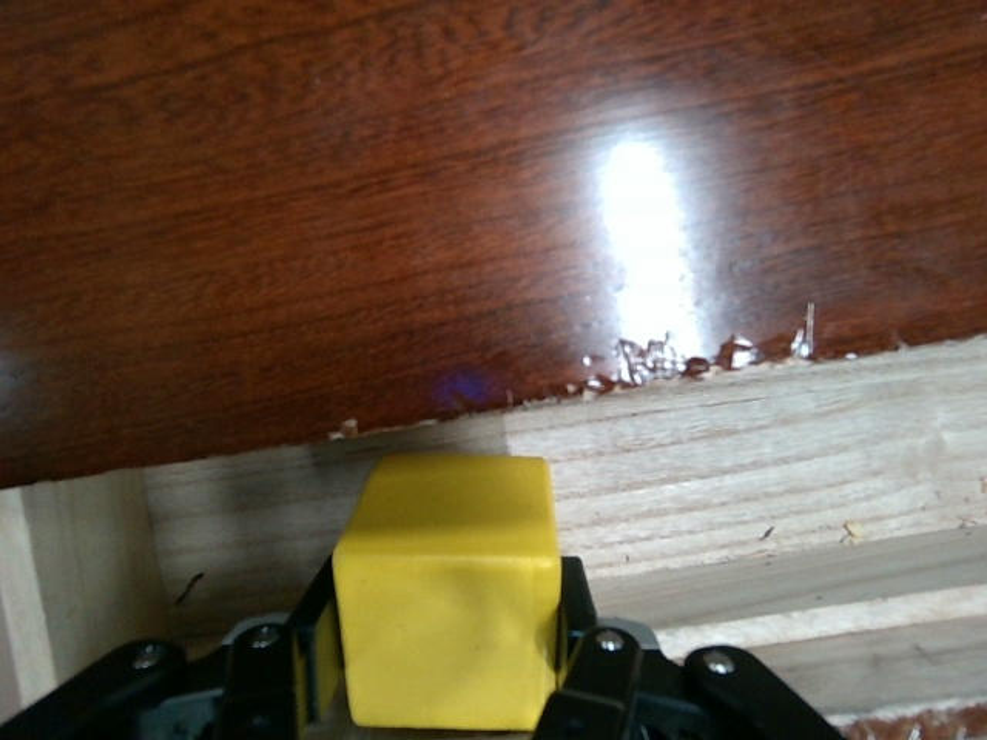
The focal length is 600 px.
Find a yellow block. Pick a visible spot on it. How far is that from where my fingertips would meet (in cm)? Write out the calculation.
Where the fingertips would meet: at (458, 589), depth ≈ 16.4 cm
Yellow block: at (448, 569), depth ≈ 13.0 cm
Ahead = object depth − fingertip depth = 13.0 − 16.4 = -3.4 cm
Right of the fingertips ≈ 0.0 cm
Down from the fingertips ≈ -1.7 cm
Straight-line distance = √(ahead² + right² + down²) = √((-3.4)² + 0.0² + (-1.7)²) = 3.8 cm
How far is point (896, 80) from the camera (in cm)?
11.0
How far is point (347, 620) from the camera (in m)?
0.13
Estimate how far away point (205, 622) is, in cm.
20.1
